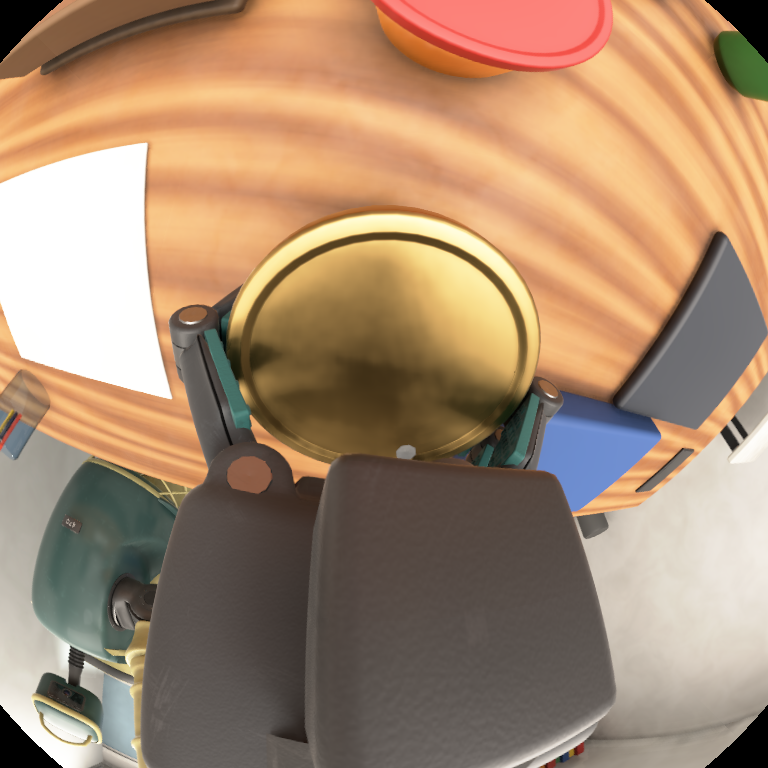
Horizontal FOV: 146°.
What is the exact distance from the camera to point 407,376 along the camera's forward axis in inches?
3.43

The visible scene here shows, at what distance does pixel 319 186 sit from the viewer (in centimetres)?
13.9

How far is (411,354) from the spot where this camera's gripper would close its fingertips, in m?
0.055

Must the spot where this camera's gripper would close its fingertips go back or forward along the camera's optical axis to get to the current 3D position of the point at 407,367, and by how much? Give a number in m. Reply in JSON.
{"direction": "back", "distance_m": 0.050}

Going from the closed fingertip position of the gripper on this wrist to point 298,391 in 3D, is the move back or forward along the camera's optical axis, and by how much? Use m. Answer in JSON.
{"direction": "back", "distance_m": 0.045}

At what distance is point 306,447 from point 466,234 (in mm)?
86

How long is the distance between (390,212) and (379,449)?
0.081m

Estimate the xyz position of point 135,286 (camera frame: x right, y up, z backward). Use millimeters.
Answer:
(-183, 72, -161)

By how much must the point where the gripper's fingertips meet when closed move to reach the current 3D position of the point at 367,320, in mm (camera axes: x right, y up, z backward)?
(2, -2, 60)

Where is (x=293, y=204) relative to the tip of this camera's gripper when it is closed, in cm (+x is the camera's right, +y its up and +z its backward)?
(-4.5, 8.4, -0.9)

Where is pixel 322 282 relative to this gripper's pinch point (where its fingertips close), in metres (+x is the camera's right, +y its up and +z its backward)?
(-0.008, 0.006, 0.068)

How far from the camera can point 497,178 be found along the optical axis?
5.33 inches

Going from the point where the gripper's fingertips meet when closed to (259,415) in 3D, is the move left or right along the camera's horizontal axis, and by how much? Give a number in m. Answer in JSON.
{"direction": "left", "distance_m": 0.035}

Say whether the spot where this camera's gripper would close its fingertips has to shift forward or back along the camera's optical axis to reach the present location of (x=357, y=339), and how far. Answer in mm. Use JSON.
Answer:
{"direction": "back", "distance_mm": 57}

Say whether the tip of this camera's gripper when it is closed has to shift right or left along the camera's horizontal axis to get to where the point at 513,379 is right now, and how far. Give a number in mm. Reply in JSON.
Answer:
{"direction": "right", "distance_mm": 47}

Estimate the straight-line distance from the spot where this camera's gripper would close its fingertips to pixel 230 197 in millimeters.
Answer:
123

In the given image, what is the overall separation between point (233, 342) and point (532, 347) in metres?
0.084

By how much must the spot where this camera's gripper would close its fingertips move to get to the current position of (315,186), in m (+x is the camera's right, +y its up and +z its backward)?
(-0.031, 0.091, -0.004)

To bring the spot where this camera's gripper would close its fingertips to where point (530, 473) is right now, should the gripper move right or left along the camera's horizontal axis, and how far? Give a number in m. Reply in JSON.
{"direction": "right", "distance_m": 0.025}

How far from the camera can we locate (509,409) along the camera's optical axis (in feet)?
0.315
